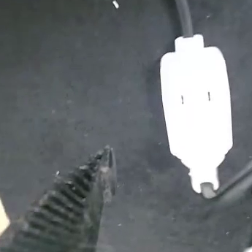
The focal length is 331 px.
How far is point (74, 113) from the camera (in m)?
0.179
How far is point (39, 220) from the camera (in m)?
0.092
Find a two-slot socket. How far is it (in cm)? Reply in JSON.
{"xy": [196, 104], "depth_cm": 15.0}
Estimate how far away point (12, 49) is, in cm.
16.3
